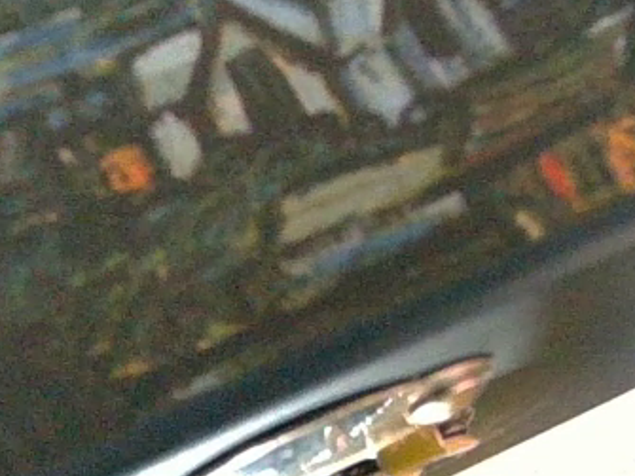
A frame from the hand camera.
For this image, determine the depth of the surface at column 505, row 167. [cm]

Maybe 5.0 centimetres.

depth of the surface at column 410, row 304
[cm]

Depth: 4.9 centimetres.

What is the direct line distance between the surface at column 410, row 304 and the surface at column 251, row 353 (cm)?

Straight line: 1.1 centimetres.

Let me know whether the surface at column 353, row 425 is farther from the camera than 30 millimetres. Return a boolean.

true

